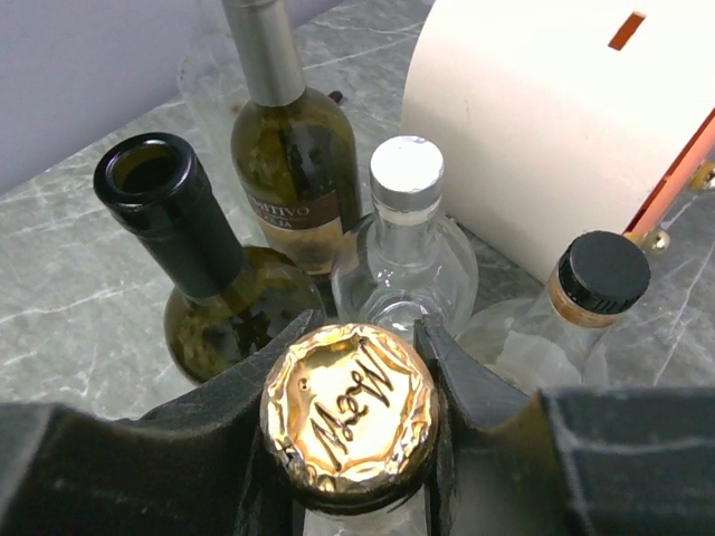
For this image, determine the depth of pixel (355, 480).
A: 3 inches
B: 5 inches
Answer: A
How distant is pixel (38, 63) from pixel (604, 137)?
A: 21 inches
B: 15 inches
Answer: A
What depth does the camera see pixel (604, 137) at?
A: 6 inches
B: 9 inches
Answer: B
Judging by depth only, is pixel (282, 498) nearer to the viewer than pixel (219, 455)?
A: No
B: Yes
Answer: A
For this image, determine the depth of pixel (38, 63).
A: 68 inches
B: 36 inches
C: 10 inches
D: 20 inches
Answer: D
